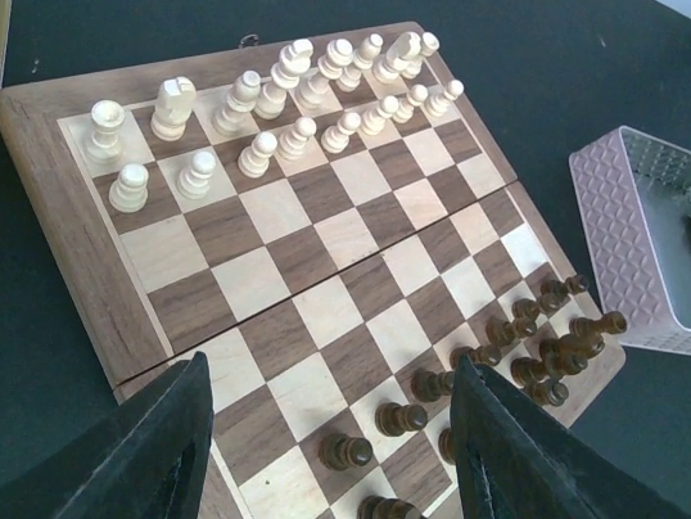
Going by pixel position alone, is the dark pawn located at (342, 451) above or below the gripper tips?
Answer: Below.
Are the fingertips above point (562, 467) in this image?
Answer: Yes.
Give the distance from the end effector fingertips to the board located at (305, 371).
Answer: Approximately 14.6 centimeters.
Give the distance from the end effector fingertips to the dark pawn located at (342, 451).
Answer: Approximately 13.4 centimeters.
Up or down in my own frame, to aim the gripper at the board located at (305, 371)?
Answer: Down.
